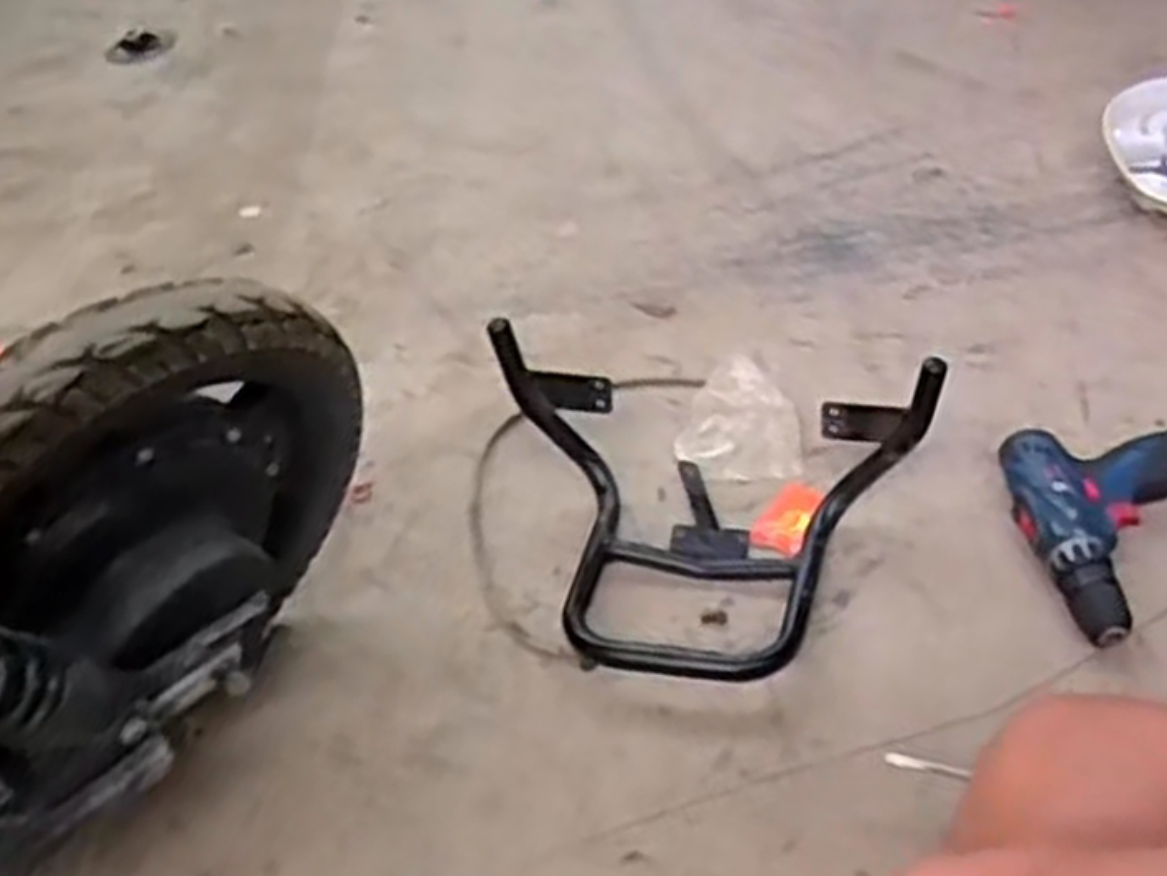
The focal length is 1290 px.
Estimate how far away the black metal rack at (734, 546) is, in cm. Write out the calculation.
Endpoints: (498, 366), (947, 366)
Physical size ≈ 32.1 cm
Apparent size = 947 − 498 = 449 px
Depth = focal length × physical size ÷ apparent size = 1290 × 32.1 ÷ 449 = 92.2 cm
